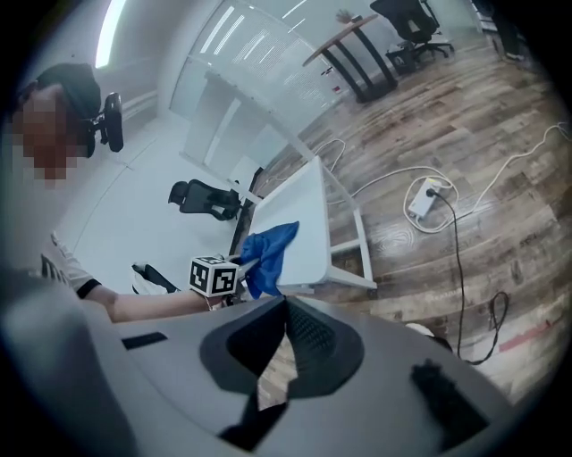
Where along the depth axis is the cloth @ (x=268, y=255), counting from the camera? Answer: 0.371 m
distance camera the spot at pixel (x=176, y=275) Answer: 1.389 m
What is the distance between the spot at pixel (x=322, y=123) and the cloth @ (x=268, y=255), measured point to point? Answer: 2.091 m
